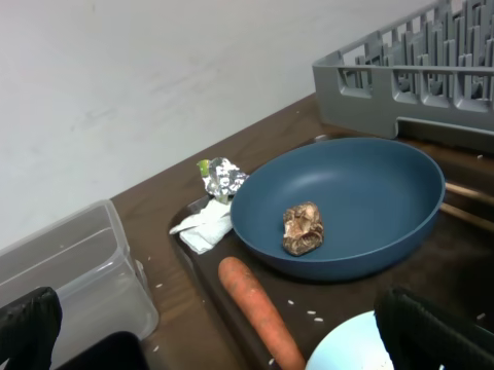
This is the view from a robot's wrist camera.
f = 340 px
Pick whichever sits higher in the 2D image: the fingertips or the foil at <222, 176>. the foil at <222, 176>
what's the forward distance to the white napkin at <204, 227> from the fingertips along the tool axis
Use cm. 27.1
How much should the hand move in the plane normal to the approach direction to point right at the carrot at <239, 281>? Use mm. right by 18 and down by 134
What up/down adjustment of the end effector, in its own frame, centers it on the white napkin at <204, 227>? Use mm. down by 152
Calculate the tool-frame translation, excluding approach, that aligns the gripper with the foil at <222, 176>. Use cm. right by 0.5 and down by 12.2
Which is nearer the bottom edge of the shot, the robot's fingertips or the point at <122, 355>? the point at <122, 355>
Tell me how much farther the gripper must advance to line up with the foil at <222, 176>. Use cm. 35.4
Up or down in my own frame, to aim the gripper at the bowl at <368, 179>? down
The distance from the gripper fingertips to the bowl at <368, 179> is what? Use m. 0.335
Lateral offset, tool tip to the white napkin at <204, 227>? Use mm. left by 18
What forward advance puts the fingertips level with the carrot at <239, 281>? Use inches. 6.2
